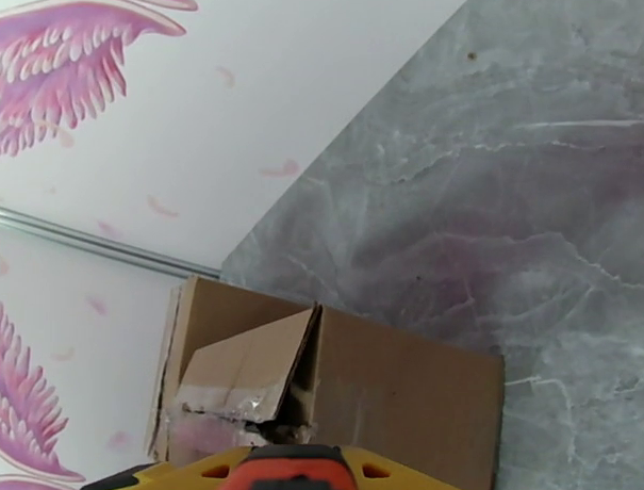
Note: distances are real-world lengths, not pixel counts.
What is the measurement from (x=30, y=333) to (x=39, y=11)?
635 mm

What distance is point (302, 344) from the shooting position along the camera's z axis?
0.229 m

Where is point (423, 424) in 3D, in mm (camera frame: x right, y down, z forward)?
(61, 106, 248)

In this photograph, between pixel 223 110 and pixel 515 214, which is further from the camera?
pixel 223 110

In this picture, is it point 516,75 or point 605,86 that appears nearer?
point 605,86

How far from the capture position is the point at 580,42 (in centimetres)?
29.7

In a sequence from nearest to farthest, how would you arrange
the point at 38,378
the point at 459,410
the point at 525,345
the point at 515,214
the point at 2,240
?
the point at 459,410 < the point at 525,345 < the point at 515,214 < the point at 38,378 < the point at 2,240

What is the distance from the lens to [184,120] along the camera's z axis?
631mm

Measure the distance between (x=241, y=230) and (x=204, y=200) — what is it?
11.2 cm

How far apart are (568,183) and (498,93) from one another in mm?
130

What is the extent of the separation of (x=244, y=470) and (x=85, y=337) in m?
0.899

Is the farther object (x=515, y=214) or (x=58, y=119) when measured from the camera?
(x=58, y=119)

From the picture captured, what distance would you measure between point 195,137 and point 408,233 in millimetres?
383

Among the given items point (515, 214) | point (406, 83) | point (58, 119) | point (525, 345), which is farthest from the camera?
point (58, 119)

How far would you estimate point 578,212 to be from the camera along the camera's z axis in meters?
0.280

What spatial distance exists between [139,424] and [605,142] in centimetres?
89.8

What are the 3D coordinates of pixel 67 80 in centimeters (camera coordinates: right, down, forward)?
(-36.8, -24.1, 54.5)

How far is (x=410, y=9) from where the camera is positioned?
465 millimetres

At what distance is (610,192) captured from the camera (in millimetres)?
258

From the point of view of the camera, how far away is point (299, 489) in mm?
70

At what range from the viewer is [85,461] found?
2.335ft

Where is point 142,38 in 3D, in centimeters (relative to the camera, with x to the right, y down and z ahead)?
(-22.8, -26.5, 49.9)

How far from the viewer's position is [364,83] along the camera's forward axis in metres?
0.570
